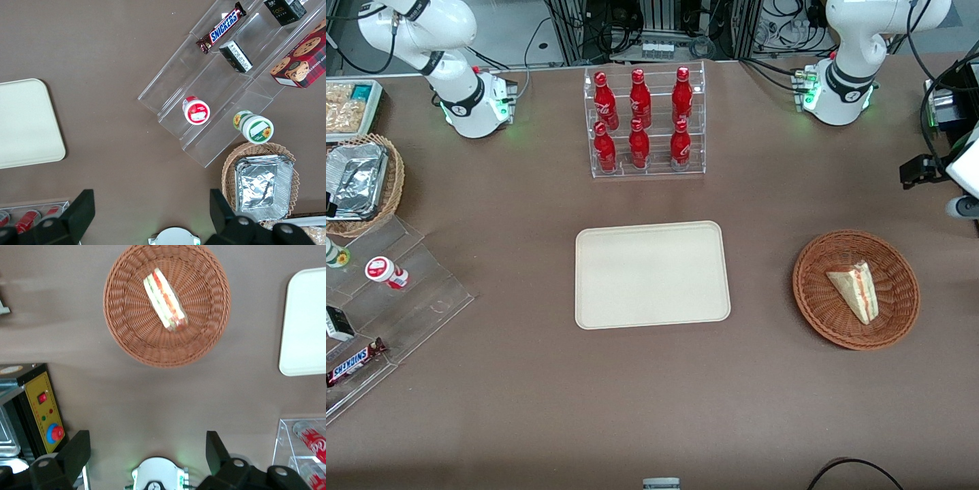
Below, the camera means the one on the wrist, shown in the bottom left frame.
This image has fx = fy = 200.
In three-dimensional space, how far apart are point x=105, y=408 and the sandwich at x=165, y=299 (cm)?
39.5 cm
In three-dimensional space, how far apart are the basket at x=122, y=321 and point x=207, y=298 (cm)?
21.7 cm
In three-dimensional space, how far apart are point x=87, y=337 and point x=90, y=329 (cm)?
2.7 cm
